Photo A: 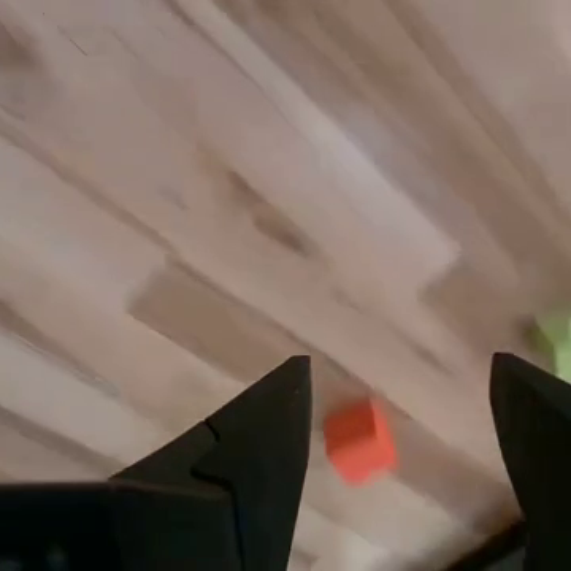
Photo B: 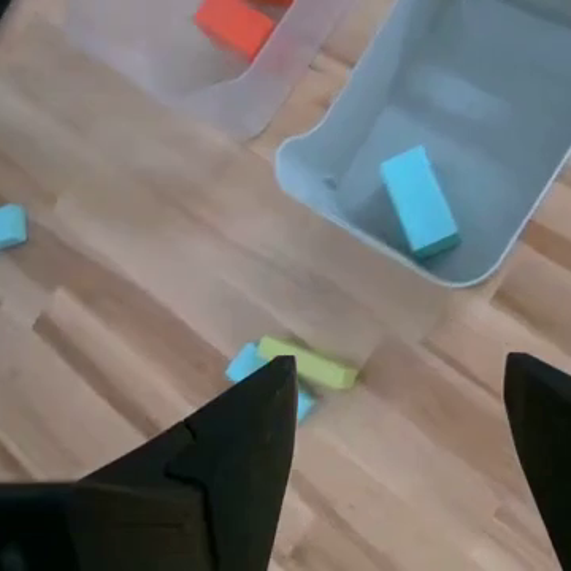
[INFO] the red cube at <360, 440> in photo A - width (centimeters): 3.4
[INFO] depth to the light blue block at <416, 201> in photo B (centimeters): 31.5
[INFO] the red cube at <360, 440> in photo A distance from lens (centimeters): 27.0
